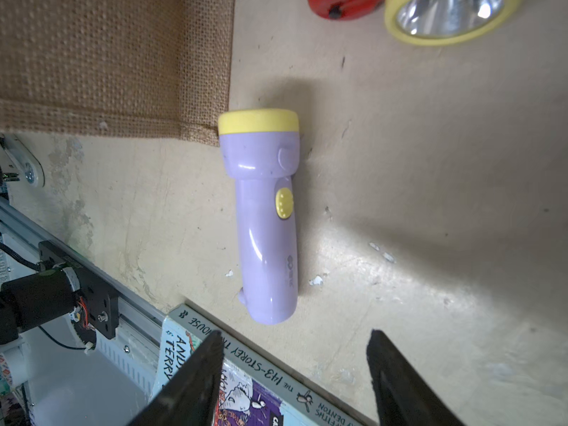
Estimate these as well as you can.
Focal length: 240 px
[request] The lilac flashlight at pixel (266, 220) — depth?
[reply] 135 millimeters
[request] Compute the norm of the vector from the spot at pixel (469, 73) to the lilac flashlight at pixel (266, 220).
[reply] 118 millimeters
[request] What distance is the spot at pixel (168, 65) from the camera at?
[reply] 149 millimeters
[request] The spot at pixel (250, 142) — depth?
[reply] 121 millimeters
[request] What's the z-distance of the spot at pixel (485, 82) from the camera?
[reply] 102 millimeters
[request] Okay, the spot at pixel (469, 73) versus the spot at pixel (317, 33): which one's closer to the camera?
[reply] the spot at pixel (469, 73)
